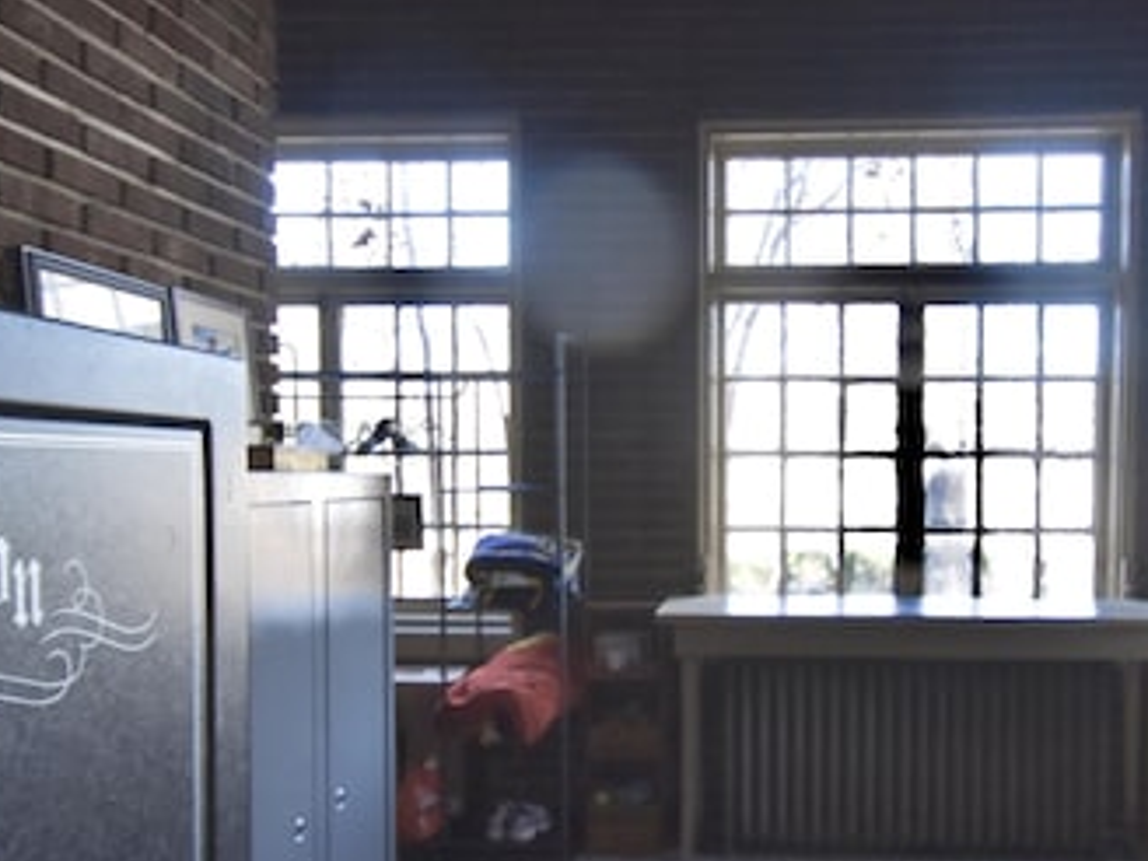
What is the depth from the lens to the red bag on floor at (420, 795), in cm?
388.9
